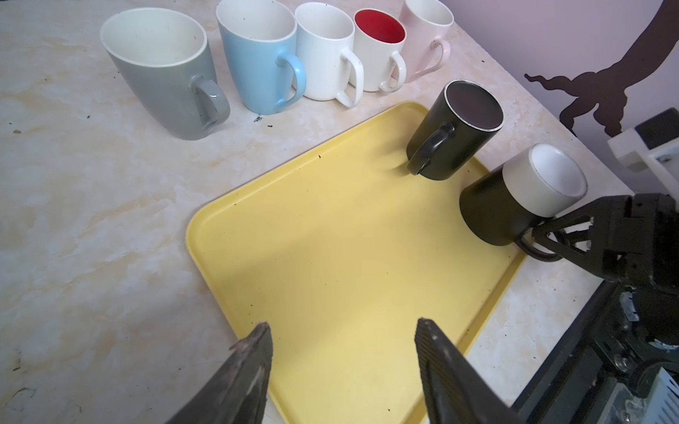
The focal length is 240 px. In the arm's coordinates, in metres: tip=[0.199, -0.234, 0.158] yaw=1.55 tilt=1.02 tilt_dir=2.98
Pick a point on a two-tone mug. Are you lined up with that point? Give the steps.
Two-tone mug: pixel (515, 198)
Spot straight below the gripper: (308, 347)
Offset right in the picture ~ 0.212 m
Offset up in the picture ~ 0.131 m
Picture right, in the arm's axes = (cos(yaw), sin(yaw)) = (cos(1.55), sin(1.55)) = (0.021, 1.000)
Picture up, in the arm's axes = (-sin(yaw), cos(yaw)) = (-1.000, 0.021)
Move = offset right * picture right + offset up * picture up = 0.212 * (0.021, 1.000) + 0.131 * (-1.000, 0.021) = (-0.127, 0.215) m
New position = tip + move = (0.199, -0.234) + (-0.127, 0.215) = (0.072, -0.019) m
Distance to move = sqrt((-0.127)**2 + 0.215**2) = 0.250 m
Lined up (within 0.02 m)? 0.250 >= 0.02, so no
